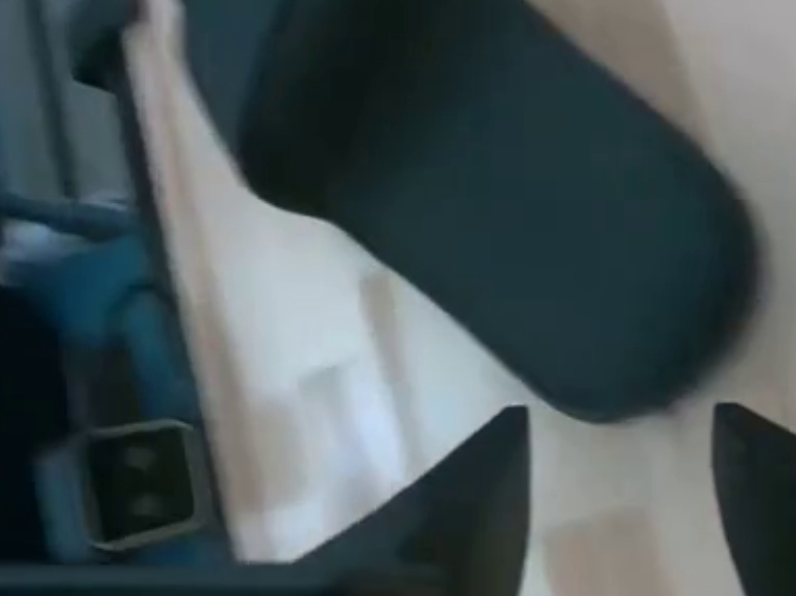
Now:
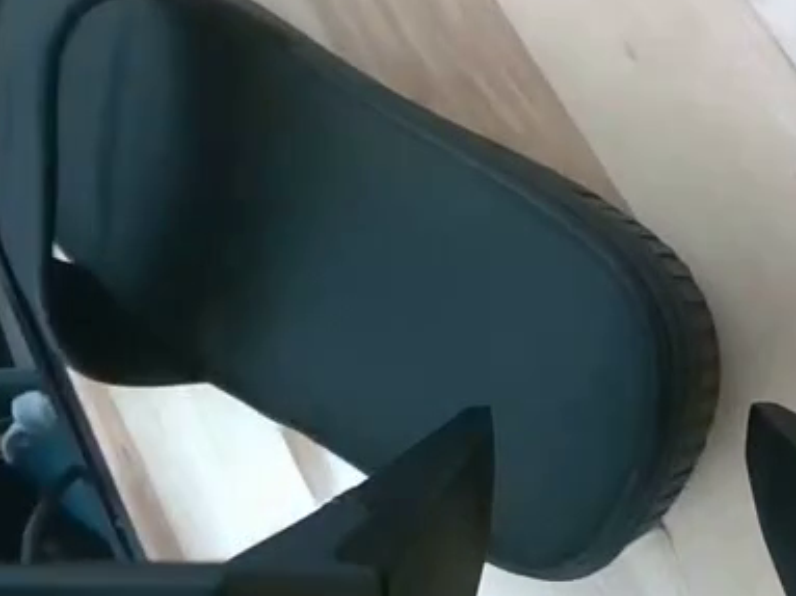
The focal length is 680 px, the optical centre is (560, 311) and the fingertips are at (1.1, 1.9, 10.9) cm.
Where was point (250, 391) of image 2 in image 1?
[363, 235]
